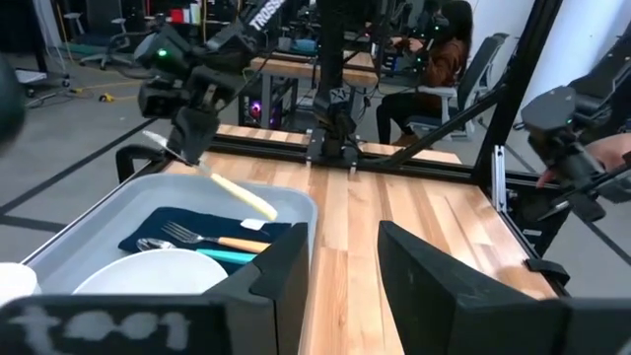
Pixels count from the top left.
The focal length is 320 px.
fingertip-to-cup at x=18, y=276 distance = 13.8 inches.
